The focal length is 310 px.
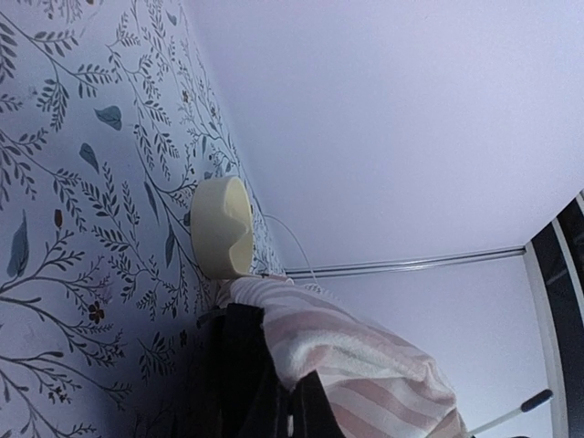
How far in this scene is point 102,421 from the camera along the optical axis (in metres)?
0.142

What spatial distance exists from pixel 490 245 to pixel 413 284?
1.064 feet

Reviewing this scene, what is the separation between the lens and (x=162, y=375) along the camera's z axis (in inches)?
8.89

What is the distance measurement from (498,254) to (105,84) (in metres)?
1.265

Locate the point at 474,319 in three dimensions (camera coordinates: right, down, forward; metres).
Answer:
(0.641, 0.364, 0.908)

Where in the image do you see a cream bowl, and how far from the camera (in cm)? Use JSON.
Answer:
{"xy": [224, 229], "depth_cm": 31.5}

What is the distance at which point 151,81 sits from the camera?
0.800 feet

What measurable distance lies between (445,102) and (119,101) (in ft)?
1.594

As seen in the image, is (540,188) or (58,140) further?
(540,188)

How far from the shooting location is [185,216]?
1.013 feet

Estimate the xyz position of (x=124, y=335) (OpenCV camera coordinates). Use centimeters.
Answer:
(-11.6, 8.5, 18.7)

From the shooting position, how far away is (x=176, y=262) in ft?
0.924

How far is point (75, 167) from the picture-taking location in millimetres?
155

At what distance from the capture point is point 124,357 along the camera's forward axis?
0.598 feet

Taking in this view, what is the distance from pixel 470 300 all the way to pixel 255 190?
843mm

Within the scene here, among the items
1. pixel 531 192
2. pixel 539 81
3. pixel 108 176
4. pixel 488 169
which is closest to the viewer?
pixel 108 176

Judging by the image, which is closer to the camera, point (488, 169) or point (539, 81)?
point (539, 81)

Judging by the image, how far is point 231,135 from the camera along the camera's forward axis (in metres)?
0.518
